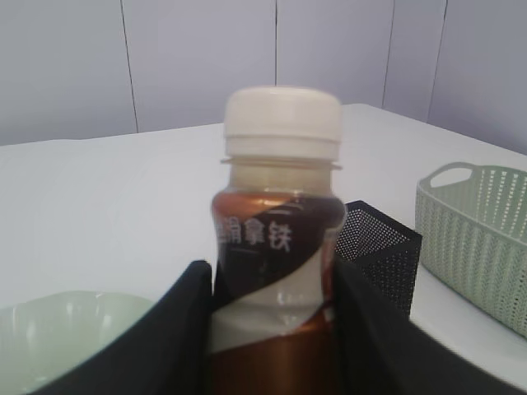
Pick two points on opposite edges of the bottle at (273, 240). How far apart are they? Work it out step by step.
Physical span ~ 2.9 cm
Opposite edges: (217, 240), (335, 242)
Span in the image = sqrt((335 - 217)**2 + (242 - 240)**2) = 118 px
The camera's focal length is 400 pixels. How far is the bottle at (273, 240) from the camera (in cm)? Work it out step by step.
Depth = focal length * physical span / span in the image = 400 * 2.9 / 118 = 9.8 cm
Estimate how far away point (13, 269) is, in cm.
44.9
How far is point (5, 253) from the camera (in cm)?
47.8
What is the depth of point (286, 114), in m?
0.095
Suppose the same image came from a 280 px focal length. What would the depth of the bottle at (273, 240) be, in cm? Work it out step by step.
Depth = focal length * physical span / span in the image = 280 * 2.9 / 118 = 6.9 cm
